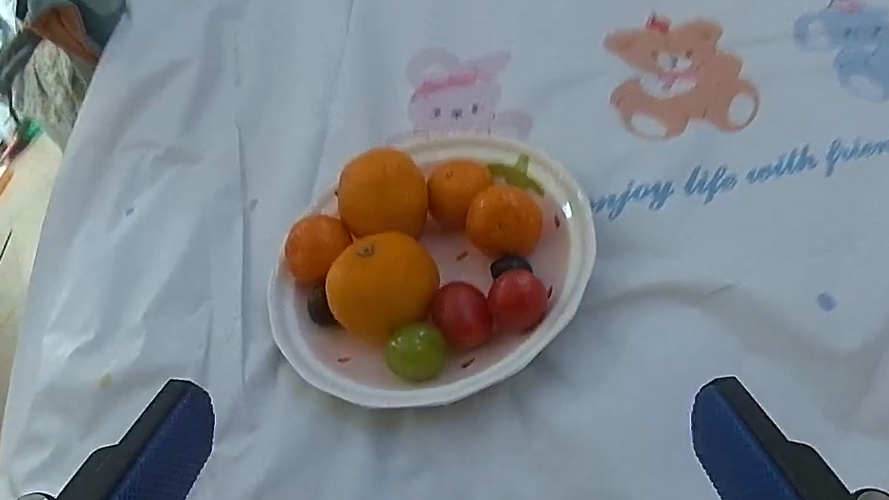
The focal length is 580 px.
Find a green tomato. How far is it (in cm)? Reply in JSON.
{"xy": [415, 350], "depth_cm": 29.1}
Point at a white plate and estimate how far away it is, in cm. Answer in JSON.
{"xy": [341, 364], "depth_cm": 31.8}
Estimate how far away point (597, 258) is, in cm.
31.9
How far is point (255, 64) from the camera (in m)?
0.54
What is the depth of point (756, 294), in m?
0.27
